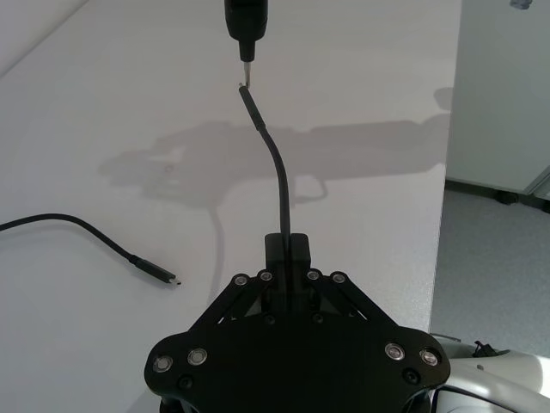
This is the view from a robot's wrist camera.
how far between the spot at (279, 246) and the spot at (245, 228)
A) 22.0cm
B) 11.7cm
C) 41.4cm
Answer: B)
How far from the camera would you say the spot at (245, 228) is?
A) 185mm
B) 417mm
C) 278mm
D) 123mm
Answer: C)
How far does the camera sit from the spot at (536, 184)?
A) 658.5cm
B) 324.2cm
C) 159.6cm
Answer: C)
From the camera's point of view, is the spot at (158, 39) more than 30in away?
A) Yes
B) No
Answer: B)
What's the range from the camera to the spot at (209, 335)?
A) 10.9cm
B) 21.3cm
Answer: A)
